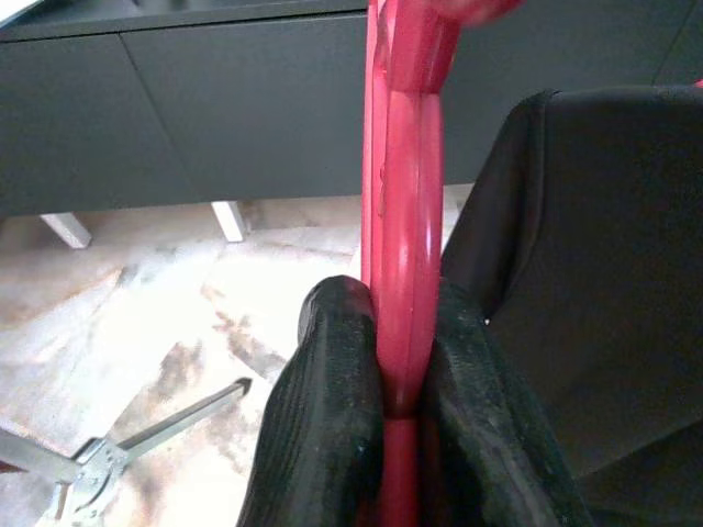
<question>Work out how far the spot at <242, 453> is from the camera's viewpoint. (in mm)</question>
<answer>I'd say 763 mm.</answer>
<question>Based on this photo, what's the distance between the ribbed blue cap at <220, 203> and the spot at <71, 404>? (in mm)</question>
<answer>I can't tell, because I don't see any ribbed blue cap.</answer>
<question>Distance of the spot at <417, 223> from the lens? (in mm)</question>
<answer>61 mm from the camera.</answer>
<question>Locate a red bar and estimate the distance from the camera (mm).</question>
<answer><403, 221>, 61 mm</answer>
